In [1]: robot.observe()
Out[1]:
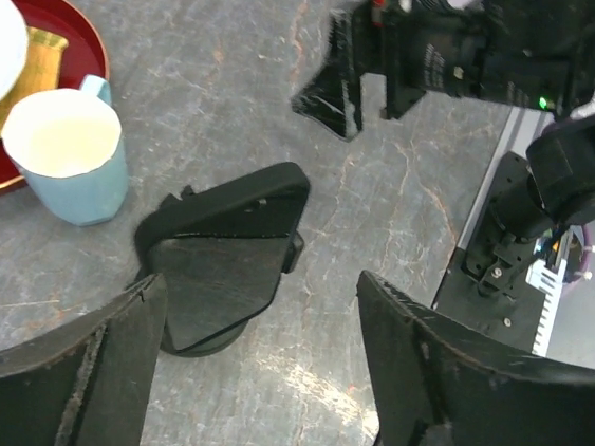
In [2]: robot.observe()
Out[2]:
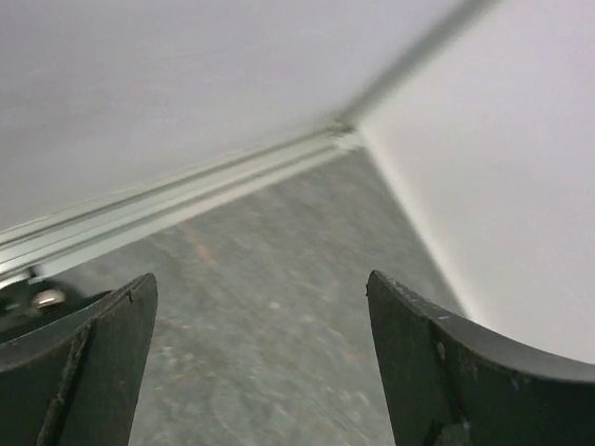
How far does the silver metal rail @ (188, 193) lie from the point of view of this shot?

536 mm

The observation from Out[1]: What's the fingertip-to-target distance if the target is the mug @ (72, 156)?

224 mm

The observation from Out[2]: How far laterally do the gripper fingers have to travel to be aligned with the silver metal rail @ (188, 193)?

left by 99 mm

